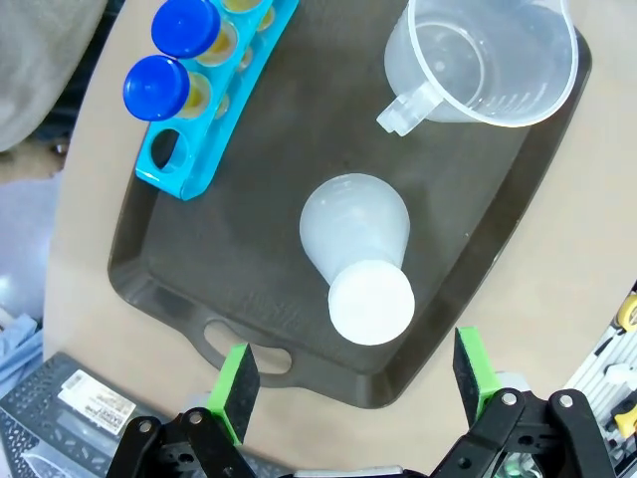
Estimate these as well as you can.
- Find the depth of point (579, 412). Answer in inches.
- 2.9 in from the camera.
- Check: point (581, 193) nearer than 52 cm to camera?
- yes
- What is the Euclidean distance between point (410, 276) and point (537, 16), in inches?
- Around 8.7 in, point to point.
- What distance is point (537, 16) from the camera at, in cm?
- 14.8 cm, roughly.
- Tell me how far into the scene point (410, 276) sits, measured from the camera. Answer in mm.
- Maybe 299 mm.
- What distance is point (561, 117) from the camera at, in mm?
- Depth: 229 mm.
